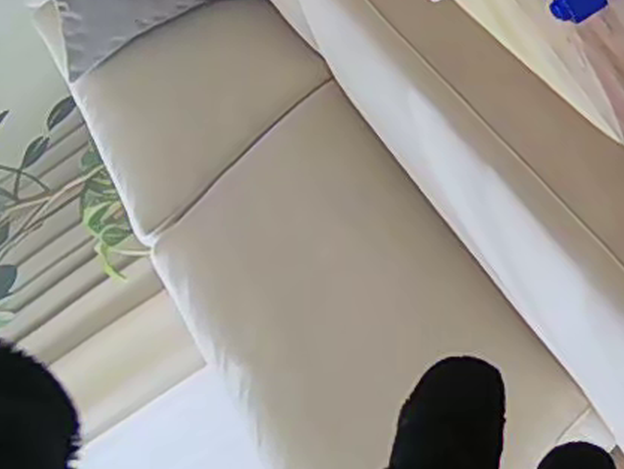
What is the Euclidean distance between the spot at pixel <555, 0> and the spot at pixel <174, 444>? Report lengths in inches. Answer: Somewhere around 16.6 in.
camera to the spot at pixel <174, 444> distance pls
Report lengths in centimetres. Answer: That's 63.9 cm.
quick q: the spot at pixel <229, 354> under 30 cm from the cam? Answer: no
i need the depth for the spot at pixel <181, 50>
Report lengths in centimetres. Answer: That's 79.8 cm.
